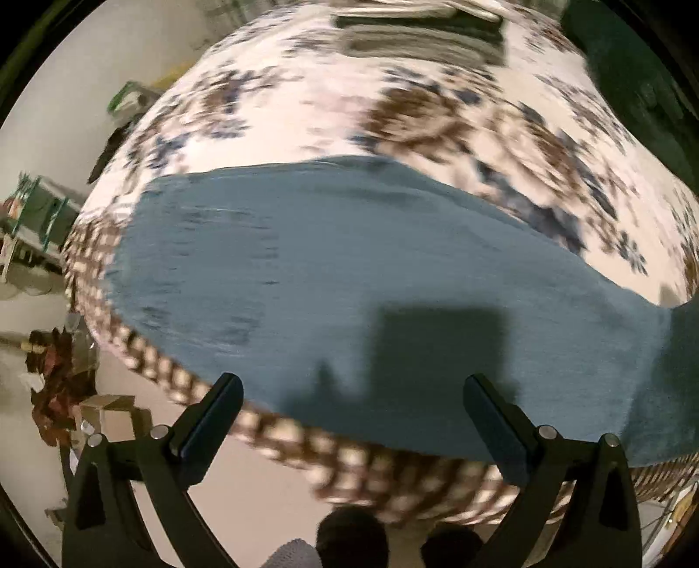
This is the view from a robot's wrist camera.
The camera depth at the surface at (x=181, y=203) is 26 centimetres.
The camera is separated from the surface at (x=171, y=199) by 27 centimetres.
From where the picture was taken, the surface at (x=517, y=376) is about 17 centimetres away.
Seen from the camera, the surface at (x=534, y=310) lies at a depth of 18 centimetres.
The surface at (x=332, y=419) lies at roughly 19 centimetres from the camera.
In camera coordinates, the surface at (x=292, y=230) has a depth of 23 centimetres.
